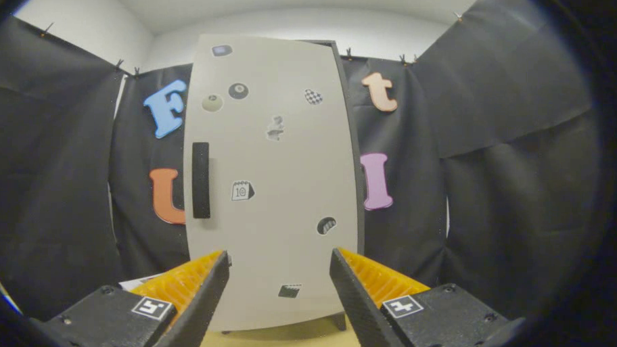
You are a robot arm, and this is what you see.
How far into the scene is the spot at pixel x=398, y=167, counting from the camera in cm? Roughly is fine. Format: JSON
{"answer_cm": 100}
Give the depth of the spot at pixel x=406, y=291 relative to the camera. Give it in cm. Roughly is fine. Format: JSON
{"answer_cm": 9}
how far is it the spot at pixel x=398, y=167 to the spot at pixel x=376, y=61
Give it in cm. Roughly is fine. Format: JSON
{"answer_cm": 71}
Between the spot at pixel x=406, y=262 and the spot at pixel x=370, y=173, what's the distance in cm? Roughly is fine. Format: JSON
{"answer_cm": 57}
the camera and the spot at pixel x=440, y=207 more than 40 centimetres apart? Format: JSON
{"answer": true}
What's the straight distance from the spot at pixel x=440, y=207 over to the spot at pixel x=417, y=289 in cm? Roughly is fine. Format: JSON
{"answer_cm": 110}
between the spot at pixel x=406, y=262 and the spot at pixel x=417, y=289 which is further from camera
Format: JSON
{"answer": "spot at pixel x=406, y=262"}
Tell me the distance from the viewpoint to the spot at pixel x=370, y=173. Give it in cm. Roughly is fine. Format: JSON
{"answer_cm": 99}
